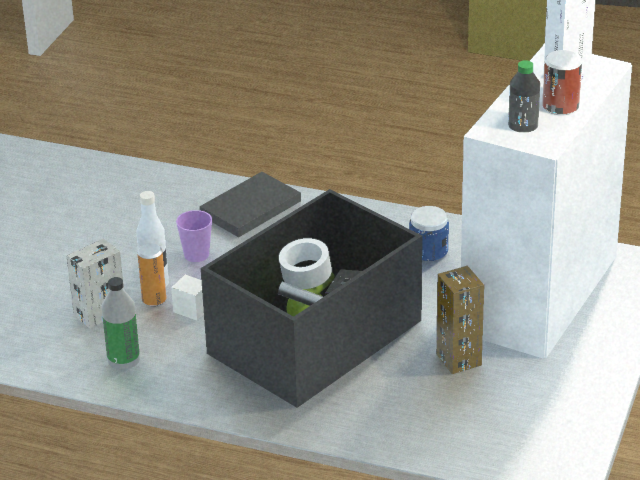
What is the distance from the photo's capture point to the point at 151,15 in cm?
711.4

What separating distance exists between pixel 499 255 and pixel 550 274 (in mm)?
110

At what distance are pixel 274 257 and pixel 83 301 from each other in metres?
0.412

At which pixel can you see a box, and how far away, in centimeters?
(92, 279), 399.9 centimeters

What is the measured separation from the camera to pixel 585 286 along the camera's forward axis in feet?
13.343

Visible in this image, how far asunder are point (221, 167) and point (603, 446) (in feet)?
9.071

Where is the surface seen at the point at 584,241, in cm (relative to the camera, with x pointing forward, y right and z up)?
(397.1, 54.7, -0.3)

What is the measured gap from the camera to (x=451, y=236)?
4.302m

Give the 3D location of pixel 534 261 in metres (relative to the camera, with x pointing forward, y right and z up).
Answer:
(3.817, 0.427, -0.043)

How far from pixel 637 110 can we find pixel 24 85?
212.4 centimetres

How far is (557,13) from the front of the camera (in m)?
3.807

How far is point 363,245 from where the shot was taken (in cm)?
406.4

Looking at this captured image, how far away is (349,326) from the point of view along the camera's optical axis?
3.858m

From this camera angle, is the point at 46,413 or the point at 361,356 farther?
the point at 46,413

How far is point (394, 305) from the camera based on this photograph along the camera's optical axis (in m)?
3.952

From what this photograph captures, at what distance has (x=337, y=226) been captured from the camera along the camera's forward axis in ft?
13.447

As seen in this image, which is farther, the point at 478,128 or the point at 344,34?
the point at 344,34

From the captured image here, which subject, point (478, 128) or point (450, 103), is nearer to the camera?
point (478, 128)
